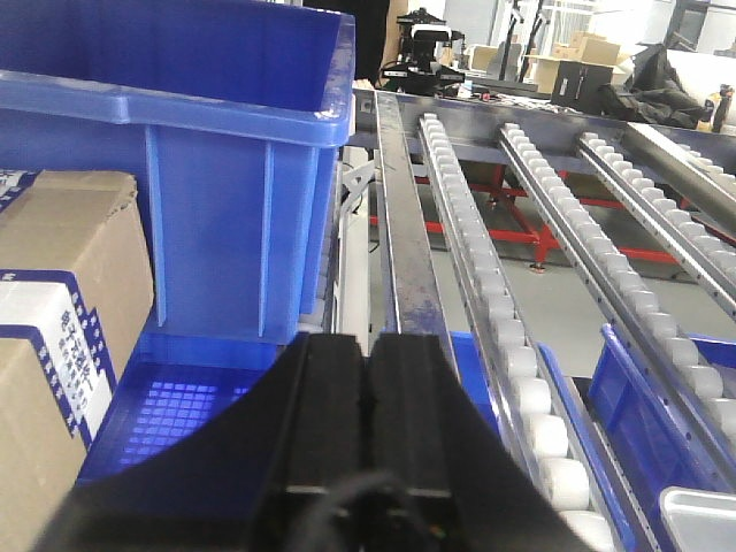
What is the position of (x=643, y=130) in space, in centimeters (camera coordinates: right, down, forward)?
(47.3, -19.6, 93.5)

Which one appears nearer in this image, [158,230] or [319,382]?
[319,382]

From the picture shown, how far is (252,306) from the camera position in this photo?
37.3 cm

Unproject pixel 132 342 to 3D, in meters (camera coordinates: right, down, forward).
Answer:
(-0.129, 0.054, 0.334)

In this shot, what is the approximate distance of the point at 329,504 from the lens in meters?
0.075

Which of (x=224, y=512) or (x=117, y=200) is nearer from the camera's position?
(x=224, y=512)

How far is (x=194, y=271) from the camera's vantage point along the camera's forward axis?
1.180 feet

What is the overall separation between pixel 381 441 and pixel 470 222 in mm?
588

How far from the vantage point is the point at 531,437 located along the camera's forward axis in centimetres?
35.7

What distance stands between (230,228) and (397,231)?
9.03 inches

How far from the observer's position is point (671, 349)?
0.473m

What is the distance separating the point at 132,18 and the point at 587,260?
60.7 centimetres

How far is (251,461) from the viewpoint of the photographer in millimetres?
73

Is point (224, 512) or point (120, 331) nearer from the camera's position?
point (224, 512)

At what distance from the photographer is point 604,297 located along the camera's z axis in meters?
0.585

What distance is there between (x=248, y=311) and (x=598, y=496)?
23.6cm

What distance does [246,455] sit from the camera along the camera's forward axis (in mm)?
74
